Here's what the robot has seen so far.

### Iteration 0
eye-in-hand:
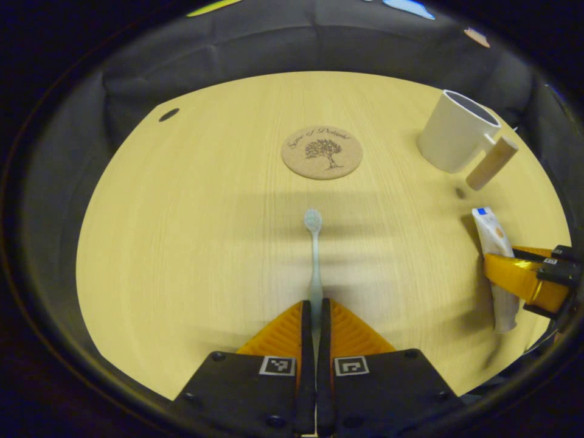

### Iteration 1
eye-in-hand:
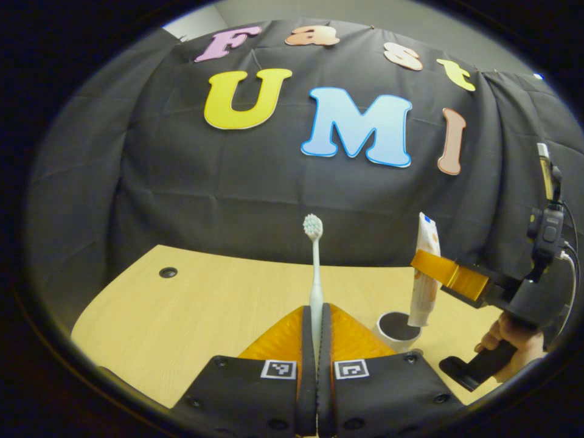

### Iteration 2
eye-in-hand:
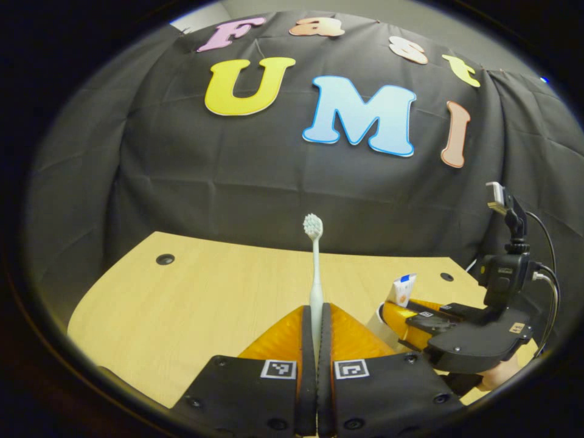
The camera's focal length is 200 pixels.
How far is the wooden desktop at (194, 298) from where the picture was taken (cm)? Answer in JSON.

{"value_cm": 36.5}

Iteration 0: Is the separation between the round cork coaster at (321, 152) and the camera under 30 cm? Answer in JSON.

{"value": true}

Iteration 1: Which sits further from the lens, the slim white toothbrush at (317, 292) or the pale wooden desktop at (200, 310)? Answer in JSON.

{"value": "pale wooden desktop"}

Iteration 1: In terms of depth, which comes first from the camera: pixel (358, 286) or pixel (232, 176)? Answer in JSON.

{"value": "pixel (358, 286)"}

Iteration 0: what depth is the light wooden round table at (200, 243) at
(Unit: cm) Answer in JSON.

{"value_cm": 16.8}

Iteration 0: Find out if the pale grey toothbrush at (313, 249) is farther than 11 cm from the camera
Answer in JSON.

{"value": true}

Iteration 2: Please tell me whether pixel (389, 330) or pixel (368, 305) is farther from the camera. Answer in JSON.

{"value": "pixel (368, 305)"}

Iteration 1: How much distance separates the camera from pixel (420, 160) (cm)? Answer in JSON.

{"value_cm": 58.7}

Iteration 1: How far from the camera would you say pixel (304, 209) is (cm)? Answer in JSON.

{"value_cm": 66.9}

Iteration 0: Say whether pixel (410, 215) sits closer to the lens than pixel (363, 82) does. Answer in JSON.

{"value": true}

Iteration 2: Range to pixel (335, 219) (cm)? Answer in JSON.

{"value_cm": 67.7}

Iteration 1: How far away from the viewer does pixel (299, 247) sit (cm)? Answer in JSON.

{"value_cm": 71.0}

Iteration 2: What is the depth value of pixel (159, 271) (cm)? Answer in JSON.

{"value_cm": 42.5}

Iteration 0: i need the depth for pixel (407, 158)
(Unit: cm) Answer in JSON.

{"value_cm": 19.5}

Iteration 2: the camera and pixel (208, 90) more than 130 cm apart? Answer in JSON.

{"value": false}

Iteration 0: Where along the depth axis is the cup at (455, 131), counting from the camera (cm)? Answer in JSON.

{"value_cm": 12.9}

